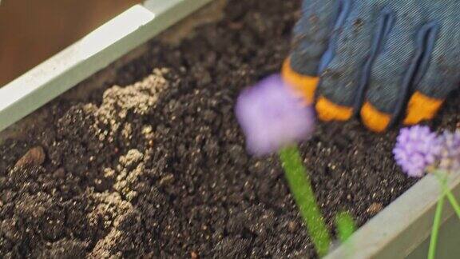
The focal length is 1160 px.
Check whether the distance from the camera to the purple flower at x=272, y=116 is below 60 centimeters.
yes
Depth to the spot at x=265, y=167, please.
42.3 centimeters
The spot at x=110, y=33 — depth?
44.1 centimeters
Depth of the spot at x=273, y=106 from the viewer?
43.6 centimeters
